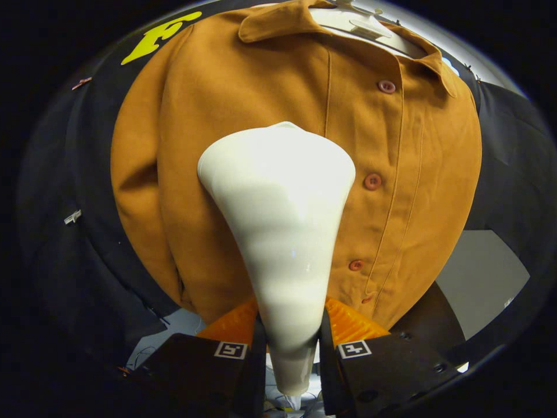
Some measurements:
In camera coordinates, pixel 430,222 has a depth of 15.7 centimetres.
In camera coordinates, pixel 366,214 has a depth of 14.9 centimetres.
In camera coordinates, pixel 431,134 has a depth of 12.2 centimetres.
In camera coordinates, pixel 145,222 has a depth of 13.4 centimetres.
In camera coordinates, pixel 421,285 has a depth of 18.8 centimetres.
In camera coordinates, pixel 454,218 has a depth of 15.5 centimetres.
